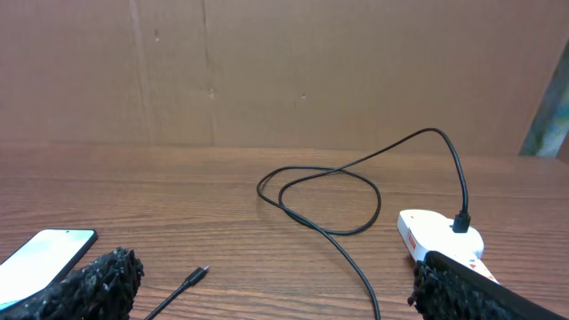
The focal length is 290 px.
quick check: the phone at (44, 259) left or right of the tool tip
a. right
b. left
b
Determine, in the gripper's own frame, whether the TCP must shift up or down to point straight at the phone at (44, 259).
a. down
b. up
a
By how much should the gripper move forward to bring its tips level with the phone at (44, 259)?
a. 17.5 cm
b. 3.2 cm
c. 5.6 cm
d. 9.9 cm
a
